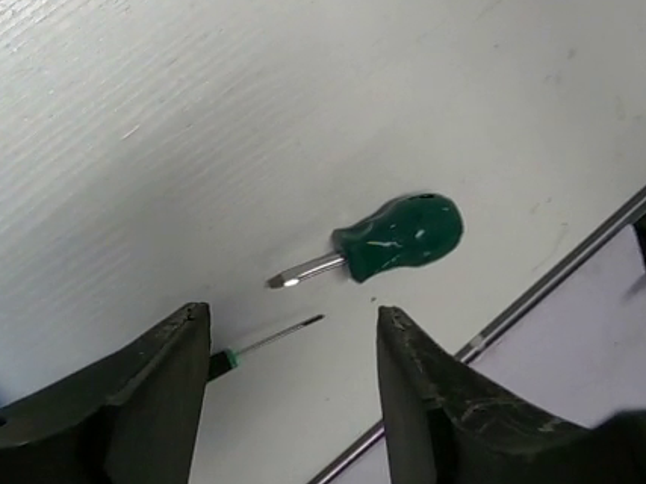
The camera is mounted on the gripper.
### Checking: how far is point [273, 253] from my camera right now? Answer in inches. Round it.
11 in.

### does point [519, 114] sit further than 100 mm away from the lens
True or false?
True.

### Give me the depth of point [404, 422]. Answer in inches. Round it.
4 in.

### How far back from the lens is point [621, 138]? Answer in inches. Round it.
14 in.

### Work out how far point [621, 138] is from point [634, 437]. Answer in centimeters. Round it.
36 cm.

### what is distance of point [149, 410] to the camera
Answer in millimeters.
97 mm.

